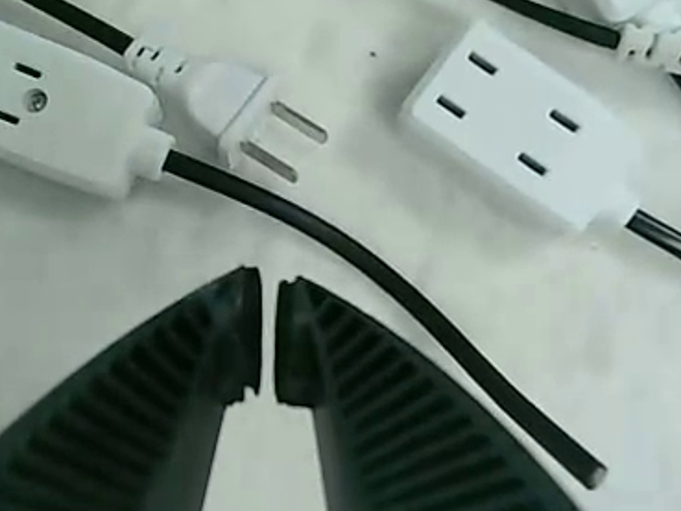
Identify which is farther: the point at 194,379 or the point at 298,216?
the point at 298,216

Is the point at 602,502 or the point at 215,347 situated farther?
the point at 602,502

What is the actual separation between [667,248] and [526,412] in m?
0.051

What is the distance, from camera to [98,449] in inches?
3.76

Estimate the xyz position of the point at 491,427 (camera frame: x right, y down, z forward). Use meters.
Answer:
(0.018, 0.020, 0.100)

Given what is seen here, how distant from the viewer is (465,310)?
0.658ft

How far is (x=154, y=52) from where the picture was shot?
8.16 inches

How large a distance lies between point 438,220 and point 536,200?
0.087 feet

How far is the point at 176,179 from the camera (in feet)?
0.673

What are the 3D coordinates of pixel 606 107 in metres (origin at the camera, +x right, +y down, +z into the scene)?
(0.060, -0.033, 0.188)

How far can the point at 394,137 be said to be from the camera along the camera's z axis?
0.206 meters

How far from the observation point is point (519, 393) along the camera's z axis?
0.645ft

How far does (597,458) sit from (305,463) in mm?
66

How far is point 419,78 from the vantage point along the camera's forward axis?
0.208 m

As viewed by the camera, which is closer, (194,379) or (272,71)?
(194,379)

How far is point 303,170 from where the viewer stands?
205 mm

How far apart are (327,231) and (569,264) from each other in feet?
0.191
